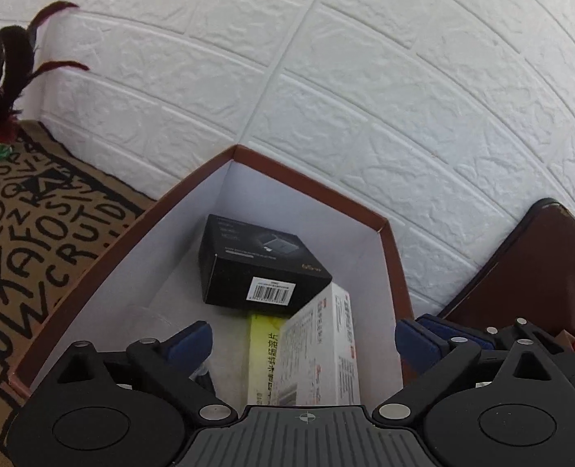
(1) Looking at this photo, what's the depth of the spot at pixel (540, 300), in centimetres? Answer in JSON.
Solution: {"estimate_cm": 31.4}
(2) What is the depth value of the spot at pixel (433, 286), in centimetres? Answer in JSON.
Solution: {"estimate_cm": 35.5}
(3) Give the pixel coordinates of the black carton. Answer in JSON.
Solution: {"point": [261, 265]}
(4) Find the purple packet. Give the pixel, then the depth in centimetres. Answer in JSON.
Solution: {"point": null, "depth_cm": null}
